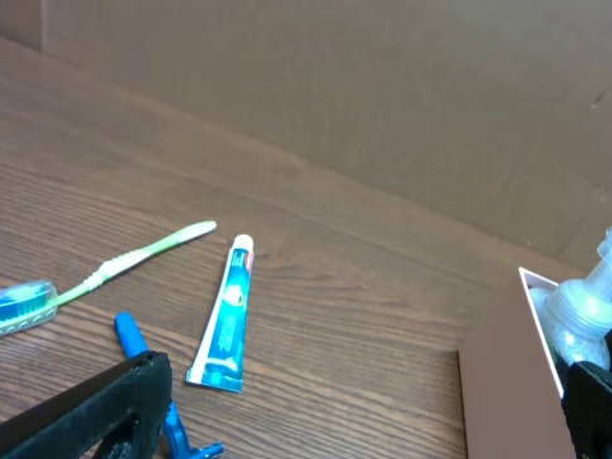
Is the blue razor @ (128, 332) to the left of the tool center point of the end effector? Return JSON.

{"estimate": true}

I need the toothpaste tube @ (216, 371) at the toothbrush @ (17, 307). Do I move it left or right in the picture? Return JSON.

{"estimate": "left"}

